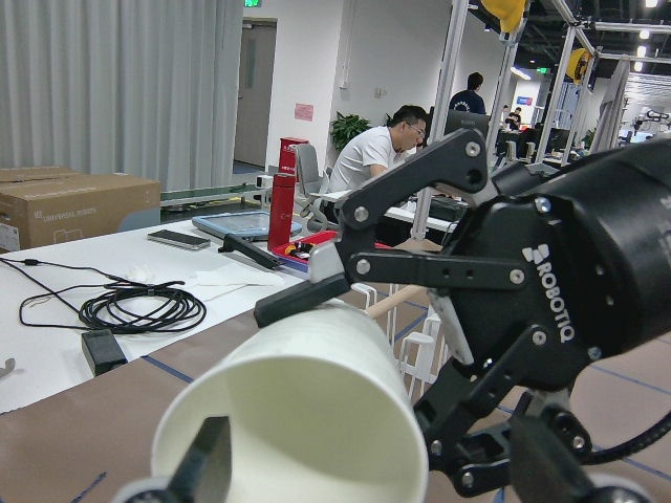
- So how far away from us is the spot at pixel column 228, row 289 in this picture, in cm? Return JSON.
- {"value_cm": 110.3}
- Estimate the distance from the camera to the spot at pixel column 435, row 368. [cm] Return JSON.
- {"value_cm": 69.3}
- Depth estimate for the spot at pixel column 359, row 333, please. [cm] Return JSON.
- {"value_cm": 16.5}
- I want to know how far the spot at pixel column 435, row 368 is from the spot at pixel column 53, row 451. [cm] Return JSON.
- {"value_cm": 47.3}
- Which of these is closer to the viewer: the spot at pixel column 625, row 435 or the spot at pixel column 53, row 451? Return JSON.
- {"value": "spot at pixel column 53, row 451"}
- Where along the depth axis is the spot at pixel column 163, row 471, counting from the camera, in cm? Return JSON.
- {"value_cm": 14.1}
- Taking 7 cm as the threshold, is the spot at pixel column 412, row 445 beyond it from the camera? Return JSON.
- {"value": true}
